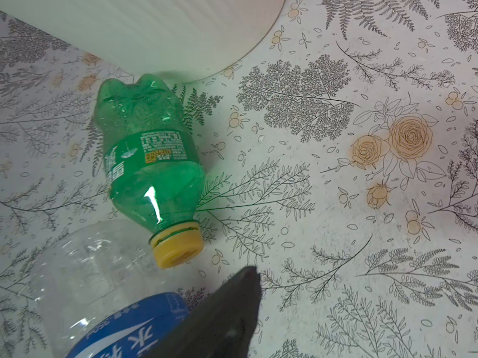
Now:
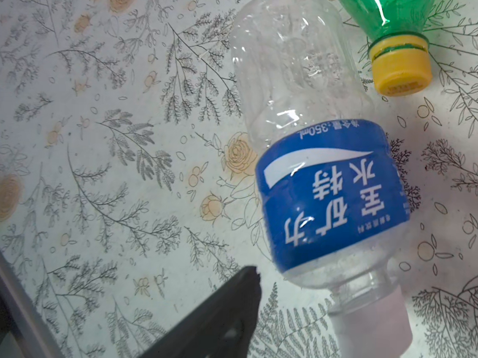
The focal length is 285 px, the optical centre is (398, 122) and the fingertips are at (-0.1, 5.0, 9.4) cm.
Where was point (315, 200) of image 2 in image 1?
out of view
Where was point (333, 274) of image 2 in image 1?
out of view
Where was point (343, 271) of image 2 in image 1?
out of view
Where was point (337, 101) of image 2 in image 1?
[122, 294]
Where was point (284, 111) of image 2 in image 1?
[76, 323]
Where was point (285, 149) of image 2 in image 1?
[76, 352]
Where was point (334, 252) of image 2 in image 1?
out of view
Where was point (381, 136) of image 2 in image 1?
[165, 302]
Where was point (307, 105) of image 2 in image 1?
[95, 310]
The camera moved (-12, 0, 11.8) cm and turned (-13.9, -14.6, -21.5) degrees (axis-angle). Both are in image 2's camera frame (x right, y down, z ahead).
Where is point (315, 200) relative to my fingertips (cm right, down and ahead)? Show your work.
Match in image 1: out of view, so can't triangulate
Estimated depth ≈ 10.5 cm
Right of the camera ≈ -3.1 cm
Down from the camera ≈ 2.7 cm
From the fingertips = (right, down, depth) - fingertips = (-3.1, 2.7, 10.5) - (-0.1, 5.0, 9.4) = (-3.0, -2.3, 1.1) cm
Between the fingers? no
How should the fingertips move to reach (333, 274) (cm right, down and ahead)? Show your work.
Match in image 1: out of view, so can't triangulate
Estimated depth ≈ 10.8 cm
Right of the camera ≈ -2.4 cm
Down from the camera ≈ 5.4 cm
From the fingertips = (right, down, depth) - fingertips = (-2.4, 5.4, 10.8) - (-0.1, 5.0, 9.4) = (-2.3, 0.4, 1.4) cm
Between the fingers? maybe
